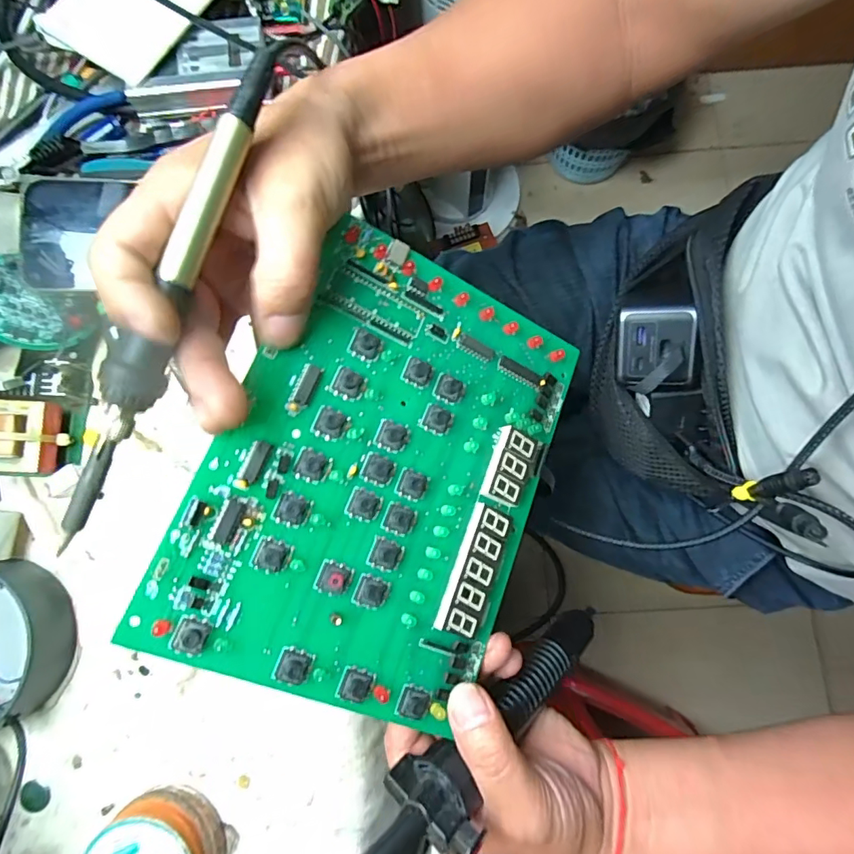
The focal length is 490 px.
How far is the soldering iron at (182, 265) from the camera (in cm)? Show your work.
Opposite edges: (291, 38), (58, 552)
Real size parallel to the image plane ≈ 21.4 cm
Size in pixels = sqrt((291 - 58)^2 + (552 - 38)^2) = 564 px
Depth = focal length * real size / size in pixels = 490 * 21.4 / 564 = 18.6 cm
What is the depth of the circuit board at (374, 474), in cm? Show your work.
Opposite edges: (479, 290), (279, 691)
Real size parallel to the image plane ≈ 21.8 cm
Size in pixels = sqrt((479 - 279)^2 + (691 - 290)^2) = 448 px
Depth = focal length * real size / size in pixels = 490 * 21.8 / 448 = 23.8 cm
